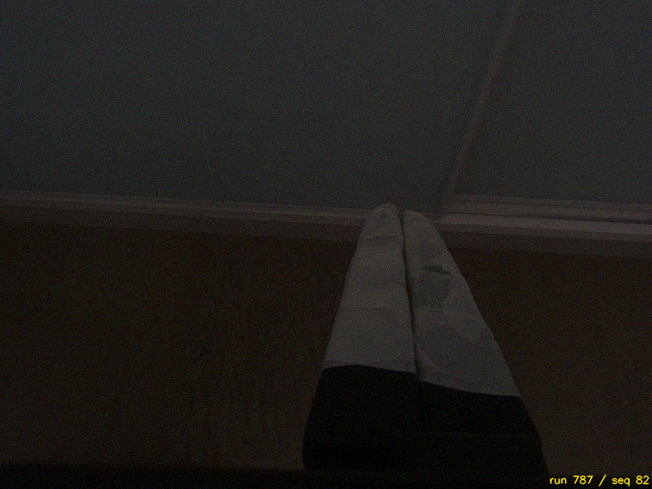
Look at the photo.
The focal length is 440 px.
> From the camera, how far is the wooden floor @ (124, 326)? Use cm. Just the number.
75.8
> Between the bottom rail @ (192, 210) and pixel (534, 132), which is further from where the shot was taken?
bottom rail @ (192, 210)
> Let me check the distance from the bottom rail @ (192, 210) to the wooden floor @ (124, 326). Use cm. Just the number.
22.7
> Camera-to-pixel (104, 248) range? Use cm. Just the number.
82.7
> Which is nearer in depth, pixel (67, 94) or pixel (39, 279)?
pixel (67, 94)
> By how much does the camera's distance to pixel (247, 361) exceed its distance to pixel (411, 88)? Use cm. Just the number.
21.9
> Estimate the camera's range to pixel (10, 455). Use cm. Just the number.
63.8
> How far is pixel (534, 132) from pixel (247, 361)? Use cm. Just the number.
55.3
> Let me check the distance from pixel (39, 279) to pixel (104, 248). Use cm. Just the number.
11.8
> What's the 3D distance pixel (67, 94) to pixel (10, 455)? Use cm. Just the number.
50.8
